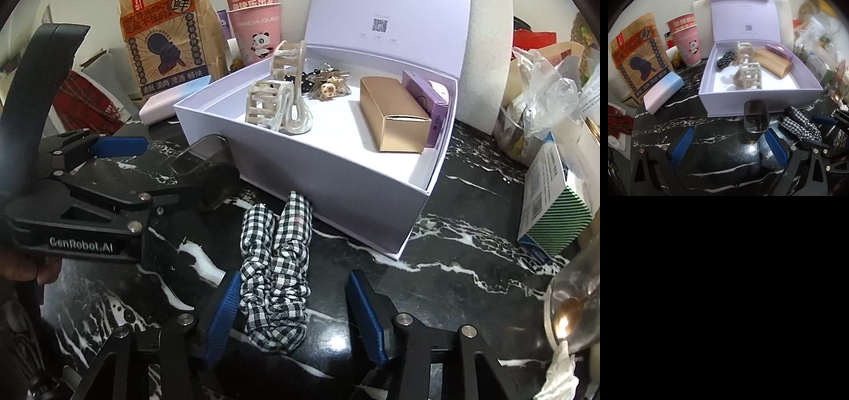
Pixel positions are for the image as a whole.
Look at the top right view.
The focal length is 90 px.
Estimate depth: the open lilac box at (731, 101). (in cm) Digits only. 13
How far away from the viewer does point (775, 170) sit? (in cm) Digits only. 10
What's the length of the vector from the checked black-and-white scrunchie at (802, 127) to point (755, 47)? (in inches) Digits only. 11
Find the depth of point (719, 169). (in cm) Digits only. 11
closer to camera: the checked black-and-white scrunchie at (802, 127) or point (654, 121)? checked black-and-white scrunchie at (802, 127)
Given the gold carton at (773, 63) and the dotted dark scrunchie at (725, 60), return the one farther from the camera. dotted dark scrunchie
